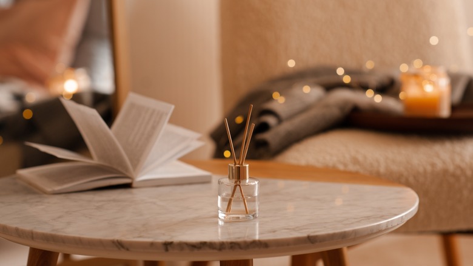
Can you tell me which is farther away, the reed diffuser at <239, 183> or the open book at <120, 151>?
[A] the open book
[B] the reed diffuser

[A] the open book

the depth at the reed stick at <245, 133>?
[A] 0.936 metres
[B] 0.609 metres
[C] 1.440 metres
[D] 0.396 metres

[A] 0.936 metres

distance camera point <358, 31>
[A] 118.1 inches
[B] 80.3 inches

[B] 80.3 inches

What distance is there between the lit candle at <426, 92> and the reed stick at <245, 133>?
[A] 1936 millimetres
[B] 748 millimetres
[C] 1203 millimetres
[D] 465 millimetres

[B] 748 millimetres

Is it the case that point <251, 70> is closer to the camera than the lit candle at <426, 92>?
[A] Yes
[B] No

[B] No

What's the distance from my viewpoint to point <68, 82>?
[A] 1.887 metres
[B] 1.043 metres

[A] 1.887 metres

